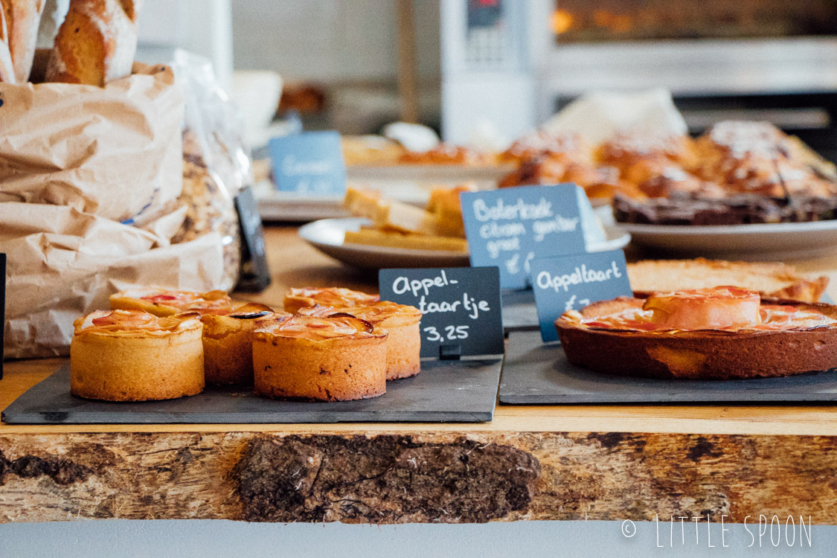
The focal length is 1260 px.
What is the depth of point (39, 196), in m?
0.951
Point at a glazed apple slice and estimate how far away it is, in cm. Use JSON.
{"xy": [704, 309], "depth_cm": 88.3}
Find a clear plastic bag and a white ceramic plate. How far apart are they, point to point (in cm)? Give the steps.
Clear plastic bag: pixel (212, 161), depth: about 111.6 cm
White ceramic plate: pixel (402, 257), depth: about 120.3 cm
Difference across the image: about 18.8 cm
Depth difference = 120.3 - 111.6 = 8.7 cm
Distance = sqrt(difference across the image^2 + depth difference^2) = sqrt(18.8^2 + 8.7^2) = 20.7 cm
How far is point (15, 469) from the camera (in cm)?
82.5
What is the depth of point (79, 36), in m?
0.980
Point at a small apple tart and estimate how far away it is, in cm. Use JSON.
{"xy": [320, 358], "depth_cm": 84.0}
